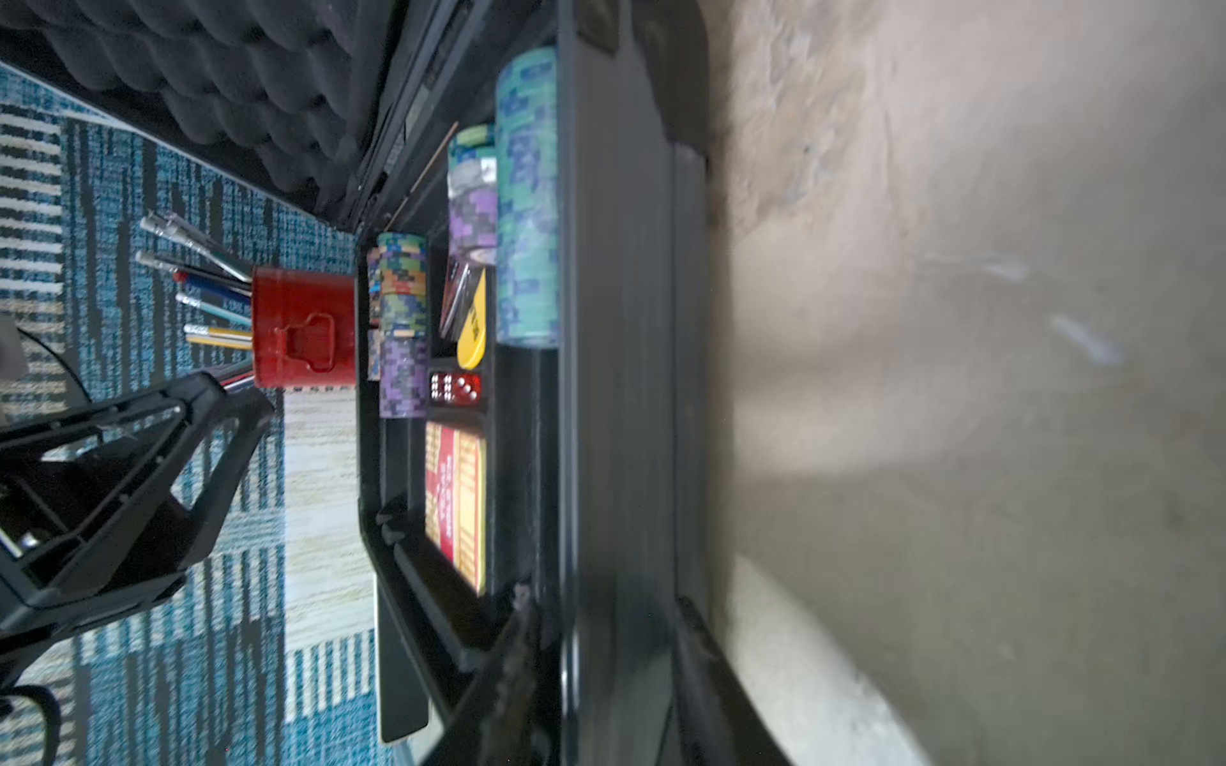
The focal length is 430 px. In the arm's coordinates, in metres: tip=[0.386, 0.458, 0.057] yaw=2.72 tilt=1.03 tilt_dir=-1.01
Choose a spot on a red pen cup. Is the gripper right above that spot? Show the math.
Red pen cup: pixel (302, 336)
Going straight down, the gripper lands at: (608, 626)
Gap right in the picture ≈ -0.315 m
Gap up in the picture ≈ 0.088 m
Picture right, in the arm's axes = (cos(yaw), sin(yaw)) = (cos(2.72), sin(2.72)) = (-0.912, 0.409)
Picture up, in the arm's axes = (-sin(yaw), cos(yaw)) = (-0.409, -0.912)
Move = gap right × picture right + gap up × picture up = -0.315 × (-0.912, 0.409) + 0.088 × (-0.409, -0.912) = (0.251, -0.209) m
Target = tip + move = (0.386, 0.458) + (0.251, -0.209) = (0.637, 0.249) m
Distance to move = √(0.251² + (-0.209)²) = 0.327 m
Lined up (within 0.02 m)? 0.327 ≥ 0.02, so no
